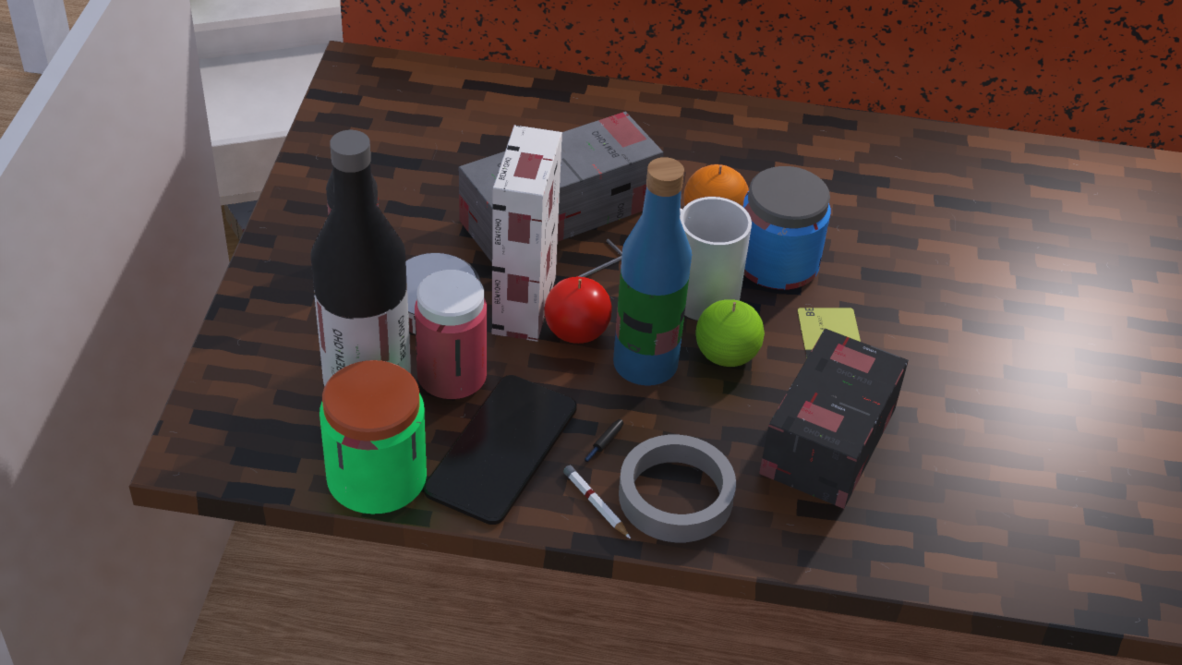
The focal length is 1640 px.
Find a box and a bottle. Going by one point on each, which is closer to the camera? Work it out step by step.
Box: pixel (524, 231), depth ≈ 142.4 cm
Bottle: pixel (358, 269), depth ≈ 129.1 cm
Comparison: 129.1 < 142.4
Answer: bottle
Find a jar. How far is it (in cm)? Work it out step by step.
Position in the image: (373, 437)
Edges: (370, 360), (375, 512)
Size in pixels = √((375 - 370)² + (512 - 360)²) = 152 px
Real size ≈ 12.8 cm
Distance from the camera = focal length · real size / size in pixels = 1640 · 12.8 / 152 = 138.1 cm
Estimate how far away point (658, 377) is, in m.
1.48
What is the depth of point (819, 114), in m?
1.78
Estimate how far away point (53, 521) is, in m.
1.65
